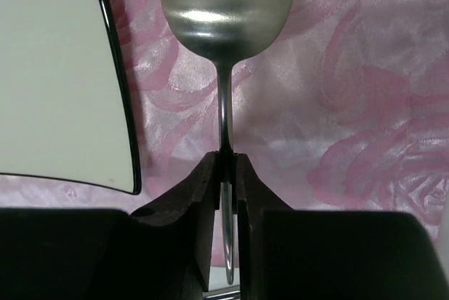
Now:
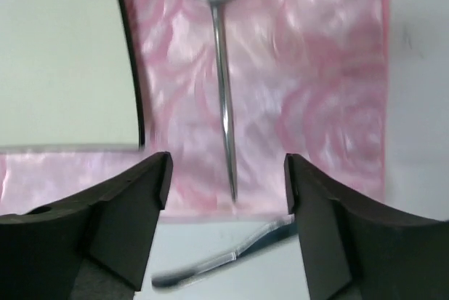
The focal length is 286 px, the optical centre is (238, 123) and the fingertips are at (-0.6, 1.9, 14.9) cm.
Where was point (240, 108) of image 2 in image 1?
[263, 153]
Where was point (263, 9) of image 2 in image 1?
[310, 32]
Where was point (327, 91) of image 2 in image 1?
[386, 142]
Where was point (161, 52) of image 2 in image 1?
[161, 77]
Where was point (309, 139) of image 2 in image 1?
[350, 190]
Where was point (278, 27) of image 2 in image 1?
[329, 59]
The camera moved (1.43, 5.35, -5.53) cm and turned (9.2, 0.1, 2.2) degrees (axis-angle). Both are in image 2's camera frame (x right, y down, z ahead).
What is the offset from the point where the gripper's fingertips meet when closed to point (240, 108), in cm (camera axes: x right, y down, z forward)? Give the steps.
Same point in image 1: (263, 153)
Lens distortion: small
Corrected for the turn = (263, 153) rotated by (-9.2, -0.1, -2.2) degrees = (265, 200)
Parallax in y = 200 - 108 = 92 px
Pixels from centre = 200 - 123 = 77 px
Depth = (focal length * move down - pixels from centre * move ahead) / parallax = (286 * 5.35 - 77 * (-5.53)) / 92 = (1530.1 - (-425.81)) / 92 = 1955.91 / 92 = 21.3 cm
Right of the camera = (x - centre x) * depth / focal length = (240 - 238) * 21.3 / 286 = 0.1 cm
Down from the camera = (y - centre y) * depth / focal length = (108 - 123) * 21.3 / 286 = -1.1 cm
From the fingertips = (right, down, depth) - fingertips = (0.1, -1.1, 21.3) - (-0.6, 1.9, 14.9) = (0.7, -3.0, 6.4) cm
Between the fingers? no
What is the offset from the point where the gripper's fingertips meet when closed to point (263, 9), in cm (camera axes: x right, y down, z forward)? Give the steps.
Same point in image 1: (310, 32)
Lens distortion: small
Corrected for the turn = (310, 32) rotated by (-9.2, -0.1, -2.2) degrees = (304, 78)
Parallax in y = 78 - 9 = 69 px
Pixels from centre = 78 - 123 = -45 px
Depth = (focal length * move down - pixels from centre * move ahead) / parallax = (286 * 5.35 - (-45) * (-5.53)) / 69 = (1530.1 - 248.85) / 69 = 1281.25 / 69 = 18.6 cm
Right of the camera = (x - centre x) * depth / focal length = (263 - 238) * 18.6 / 286 = 1.6 cm
Down from the camera = (y - centre y) * depth / focal length = (9 - 123) * 18.6 / 286 = -7.4 cm
From the fingertips = (right, down, depth) - fingertips = (1.6, -7.4, 18.6) - (-0.6, 1.9, 14.9) = (2.2, -9.3, 3.7) cm
Between the fingers? no
